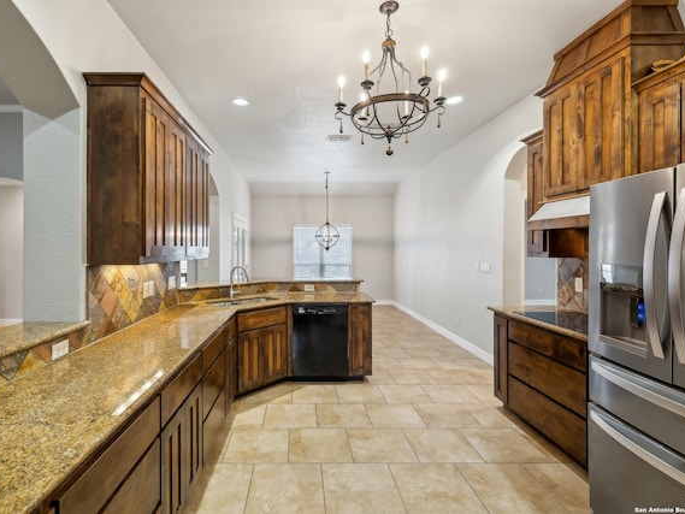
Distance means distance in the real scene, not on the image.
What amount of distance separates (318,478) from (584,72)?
3345mm

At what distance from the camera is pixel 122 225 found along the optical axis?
7.46 ft

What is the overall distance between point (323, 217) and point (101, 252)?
841 cm

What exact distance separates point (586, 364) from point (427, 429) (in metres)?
1.34

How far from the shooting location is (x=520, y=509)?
6.99 ft

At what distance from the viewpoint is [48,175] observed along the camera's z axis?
7.18 feet

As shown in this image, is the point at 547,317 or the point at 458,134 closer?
the point at 547,317

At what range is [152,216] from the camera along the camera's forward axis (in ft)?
7.90

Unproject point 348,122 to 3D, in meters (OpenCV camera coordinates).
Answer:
(0.08, -1.76, 4.99)

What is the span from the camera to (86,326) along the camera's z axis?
2.21 m

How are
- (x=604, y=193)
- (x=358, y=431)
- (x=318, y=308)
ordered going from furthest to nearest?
(x=318, y=308) > (x=358, y=431) > (x=604, y=193)

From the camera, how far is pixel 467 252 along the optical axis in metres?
5.57

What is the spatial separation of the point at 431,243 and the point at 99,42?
19.1ft

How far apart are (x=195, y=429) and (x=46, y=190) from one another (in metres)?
1.58

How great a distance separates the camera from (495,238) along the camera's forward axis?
4754mm

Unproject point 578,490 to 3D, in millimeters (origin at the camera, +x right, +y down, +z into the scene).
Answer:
(1435, 1419, 2292)

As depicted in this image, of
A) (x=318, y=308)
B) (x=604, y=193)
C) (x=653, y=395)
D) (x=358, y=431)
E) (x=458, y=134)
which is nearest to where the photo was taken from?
(x=653, y=395)

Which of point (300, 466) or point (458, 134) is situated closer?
point (300, 466)

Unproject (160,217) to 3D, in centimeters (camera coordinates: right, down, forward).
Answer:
(-119, -26, 256)

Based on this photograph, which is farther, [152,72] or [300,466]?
[152,72]

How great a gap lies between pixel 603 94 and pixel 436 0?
129 centimetres

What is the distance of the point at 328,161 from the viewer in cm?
722

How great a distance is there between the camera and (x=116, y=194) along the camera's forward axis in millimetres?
2271
